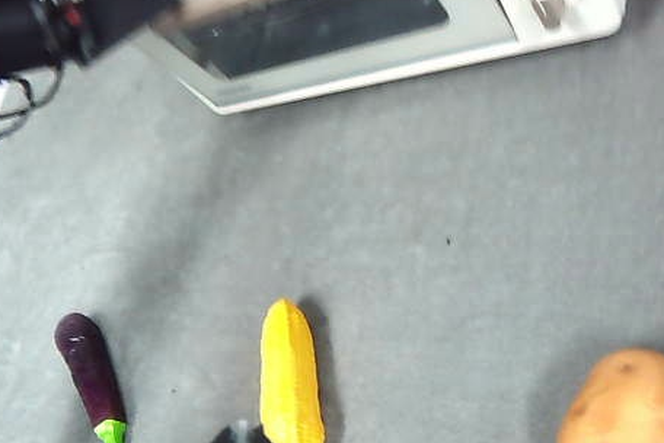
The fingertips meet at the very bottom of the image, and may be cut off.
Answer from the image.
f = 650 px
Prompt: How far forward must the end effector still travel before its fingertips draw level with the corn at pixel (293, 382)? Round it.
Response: About 32 cm

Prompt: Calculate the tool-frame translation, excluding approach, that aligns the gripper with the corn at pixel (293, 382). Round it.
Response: Right by 3 cm, then down by 15 cm

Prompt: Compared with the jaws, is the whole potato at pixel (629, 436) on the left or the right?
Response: Right

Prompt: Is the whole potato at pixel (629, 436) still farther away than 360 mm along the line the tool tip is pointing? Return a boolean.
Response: False

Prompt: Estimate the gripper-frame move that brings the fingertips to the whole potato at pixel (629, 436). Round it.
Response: Right by 19 cm, then down by 10 cm, then forward by 17 cm

